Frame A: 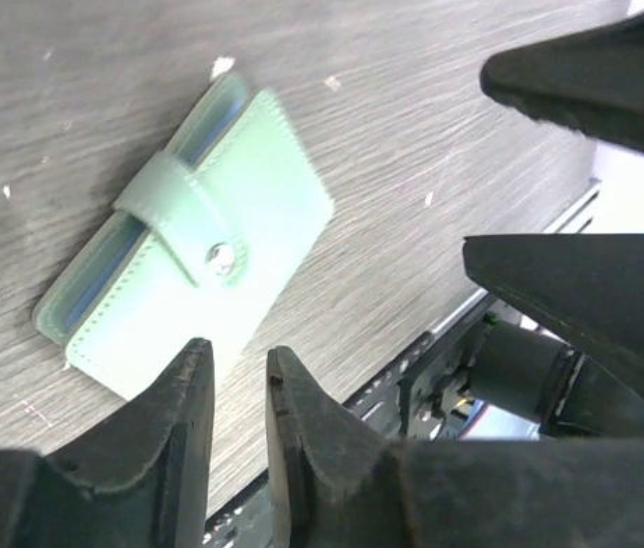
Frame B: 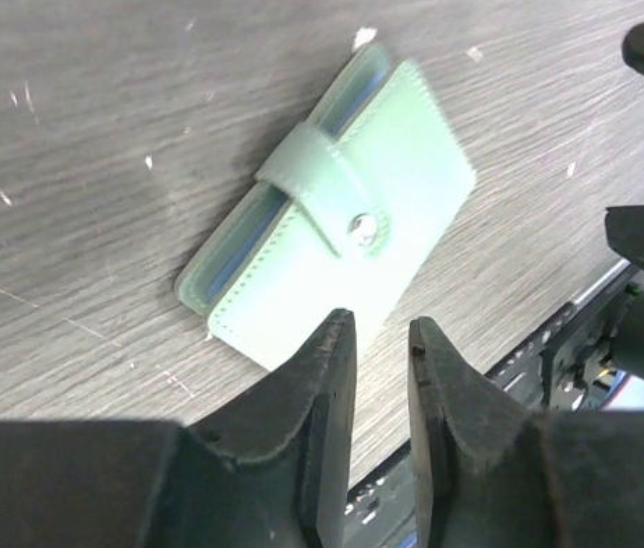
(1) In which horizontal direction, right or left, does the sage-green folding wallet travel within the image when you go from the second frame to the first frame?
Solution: left
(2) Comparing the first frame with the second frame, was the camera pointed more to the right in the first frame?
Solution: yes
